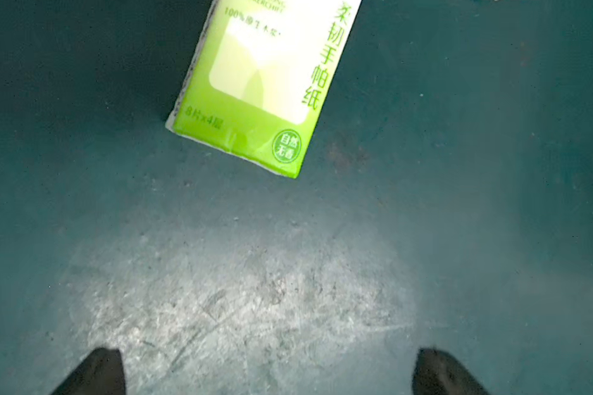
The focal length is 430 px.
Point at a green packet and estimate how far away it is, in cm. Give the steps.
Position in the image: (274, 32)
Endpoints: (203, 28), (332, 76)
Size in the image = √((332 - 203)² + (76 - 28)²) = 138 px
Physical size ≈ 5.0 cm
Distance from the camera = focal length · physical size / size in the image = 430 · 5.0 / 138 = 15.6 cm
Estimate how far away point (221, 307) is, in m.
0.184
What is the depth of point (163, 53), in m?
0.168
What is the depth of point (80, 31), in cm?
15.8
